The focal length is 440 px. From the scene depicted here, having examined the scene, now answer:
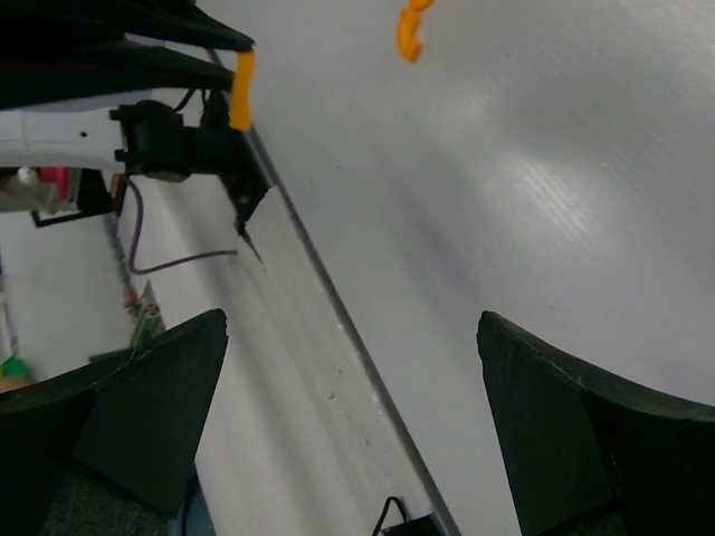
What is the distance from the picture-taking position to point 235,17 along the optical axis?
0.585 m

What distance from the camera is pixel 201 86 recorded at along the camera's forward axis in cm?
22.1

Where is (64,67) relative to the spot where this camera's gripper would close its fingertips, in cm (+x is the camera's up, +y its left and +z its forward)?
(10.6, 12.8, 4.2)

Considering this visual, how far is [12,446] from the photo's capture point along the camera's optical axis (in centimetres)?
6.1

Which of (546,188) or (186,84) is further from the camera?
(546,188)

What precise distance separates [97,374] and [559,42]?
31.8 cm

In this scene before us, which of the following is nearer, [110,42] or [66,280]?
[110,42]

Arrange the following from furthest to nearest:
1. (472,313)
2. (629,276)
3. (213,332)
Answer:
1. (472,313)
2. (629,276)
3. (213,332)

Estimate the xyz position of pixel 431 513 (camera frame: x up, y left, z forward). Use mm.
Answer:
(-230, -61, 405)

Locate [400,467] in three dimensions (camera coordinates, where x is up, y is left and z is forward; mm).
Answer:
(-198, -33, 430)

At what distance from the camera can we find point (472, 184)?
0.347 metres

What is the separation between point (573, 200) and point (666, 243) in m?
0.061

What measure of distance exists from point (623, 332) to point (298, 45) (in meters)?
0.432

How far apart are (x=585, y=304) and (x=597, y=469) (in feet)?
0.807

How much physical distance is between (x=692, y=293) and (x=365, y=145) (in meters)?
0.292

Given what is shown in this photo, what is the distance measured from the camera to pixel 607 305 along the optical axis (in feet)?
0.924

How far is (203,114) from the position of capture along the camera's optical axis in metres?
0.648

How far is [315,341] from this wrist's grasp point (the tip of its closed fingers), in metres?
0.374

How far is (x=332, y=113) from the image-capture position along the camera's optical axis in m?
0.459

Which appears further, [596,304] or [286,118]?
[286,118]

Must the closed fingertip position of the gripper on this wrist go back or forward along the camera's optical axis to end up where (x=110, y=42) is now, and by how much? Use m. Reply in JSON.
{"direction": "forward", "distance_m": 0.058}

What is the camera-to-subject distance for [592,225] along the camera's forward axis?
28.3cm

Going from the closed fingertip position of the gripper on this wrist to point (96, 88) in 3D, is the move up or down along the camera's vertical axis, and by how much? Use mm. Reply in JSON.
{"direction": "up", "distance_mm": 102}

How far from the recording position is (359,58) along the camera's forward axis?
423 millimetres

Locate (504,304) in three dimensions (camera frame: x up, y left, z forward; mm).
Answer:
(-29, -105, 336)

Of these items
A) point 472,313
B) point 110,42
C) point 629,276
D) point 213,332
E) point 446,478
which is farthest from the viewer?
point 446,478

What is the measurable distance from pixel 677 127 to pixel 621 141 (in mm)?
29
